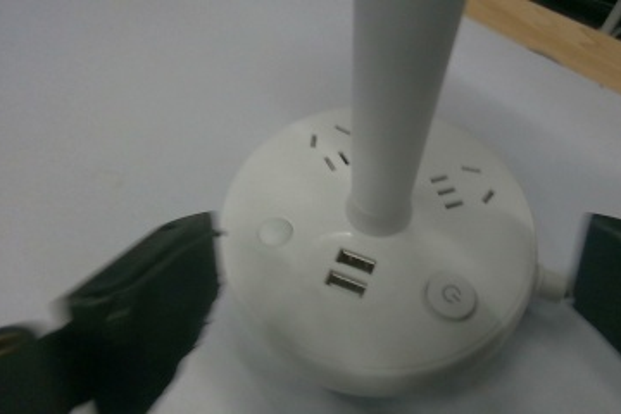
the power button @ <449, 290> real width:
1.6 centimetres
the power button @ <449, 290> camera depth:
12.0 centimetres
